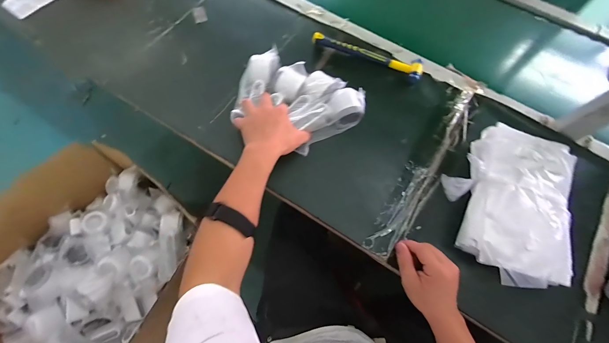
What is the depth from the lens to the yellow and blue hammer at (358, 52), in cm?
61.4
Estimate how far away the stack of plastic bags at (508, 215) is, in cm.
47.0
